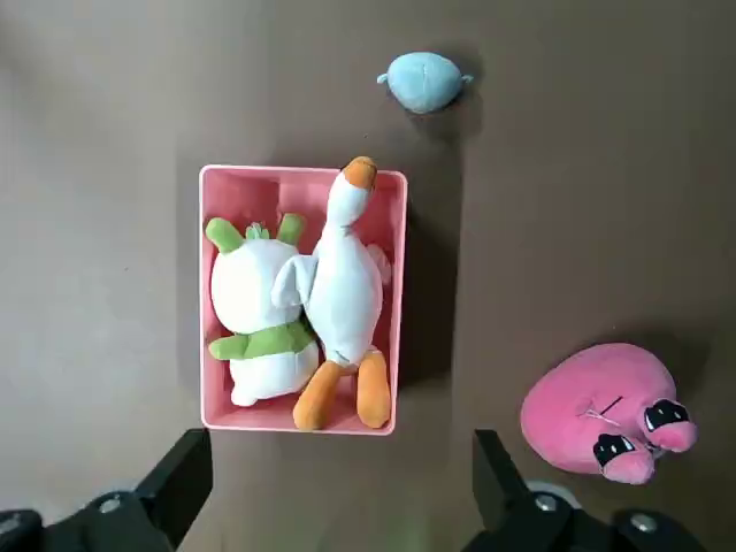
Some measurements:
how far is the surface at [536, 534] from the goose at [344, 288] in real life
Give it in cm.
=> ~45.5 centimeters
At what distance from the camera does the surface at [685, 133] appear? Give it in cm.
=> ~59.5 centimeters
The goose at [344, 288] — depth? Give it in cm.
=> ~53.4 centimeters
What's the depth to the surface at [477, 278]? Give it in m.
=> ~0.624 meters
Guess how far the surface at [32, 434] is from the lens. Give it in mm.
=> ~659 millimeters
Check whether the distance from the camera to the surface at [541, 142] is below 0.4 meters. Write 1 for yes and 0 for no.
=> 0
